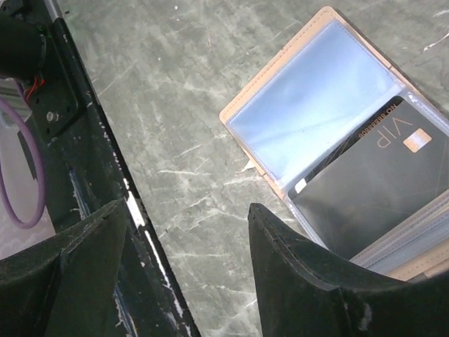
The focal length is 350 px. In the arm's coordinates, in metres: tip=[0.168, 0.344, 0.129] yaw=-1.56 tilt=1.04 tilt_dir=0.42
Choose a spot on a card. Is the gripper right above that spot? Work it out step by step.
Card: pixel (401, 165)
Spot straight below the gripper: (282, 199)
Error right in the image ≈ 0.072 m
Error up in the image ≈ 0.020 m
Image right, in the arm's axes = (cos(yaw), sin(yaw)) = (cos(-1.56), sin(-1.56)) = (0.011, -1.000)
Image up, in the arm's axes = (-sin(yaw), cos(yaw)) = (1.000, 0.011)
Move = error right · image right + error up · image up = 0.072 · (0.011, -1.000) + 0.020 · (1.000, 0.011) = (0.021, -0.072) m
Goal = tip + move = (0.168, 0.344) + (0.021, -0.072) = (0.189, 0.272) m
Distance to move = √(0.021² + (-0.072)²) = 0.075 m
Lined up (within 0.02 m)? 0.075 ≥ 0.02, so no
